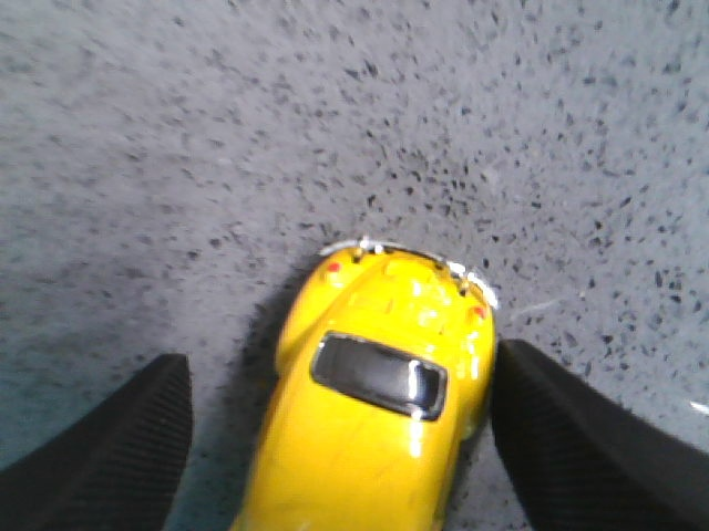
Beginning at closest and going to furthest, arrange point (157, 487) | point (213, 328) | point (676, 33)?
point (157, 487) < point (676, 33) < point (213, 328)

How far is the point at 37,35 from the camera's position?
0.148 m

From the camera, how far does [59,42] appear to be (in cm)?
14.7

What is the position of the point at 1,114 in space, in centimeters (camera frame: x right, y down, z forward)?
(-9.8, -3.5, 15.2)

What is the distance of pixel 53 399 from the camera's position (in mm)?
156

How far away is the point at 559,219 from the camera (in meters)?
0.130

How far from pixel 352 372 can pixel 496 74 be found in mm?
78

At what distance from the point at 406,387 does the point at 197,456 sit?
0.079 m

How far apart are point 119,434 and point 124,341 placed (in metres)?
0.077

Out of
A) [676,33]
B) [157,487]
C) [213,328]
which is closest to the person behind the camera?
[157,487]

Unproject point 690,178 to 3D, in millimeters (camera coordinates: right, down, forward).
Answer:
(76, -14, 125)

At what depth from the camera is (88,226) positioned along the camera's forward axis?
0.493 feet

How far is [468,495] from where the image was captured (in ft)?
0.459

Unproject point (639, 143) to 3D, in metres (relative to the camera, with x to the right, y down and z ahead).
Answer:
(0.065, -0.022, 0.126)

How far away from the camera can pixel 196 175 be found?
144mm

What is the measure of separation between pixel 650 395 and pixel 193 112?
13.3cm

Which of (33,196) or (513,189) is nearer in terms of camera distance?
(513,189)

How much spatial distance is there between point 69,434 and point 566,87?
0.396 feet

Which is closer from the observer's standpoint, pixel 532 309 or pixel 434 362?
pixel 434 362

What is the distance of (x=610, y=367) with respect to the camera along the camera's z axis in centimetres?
13.1

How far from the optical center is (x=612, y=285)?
0.129m

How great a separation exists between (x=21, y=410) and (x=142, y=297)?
0.052 meters

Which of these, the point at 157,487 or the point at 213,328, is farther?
the point at 213,328
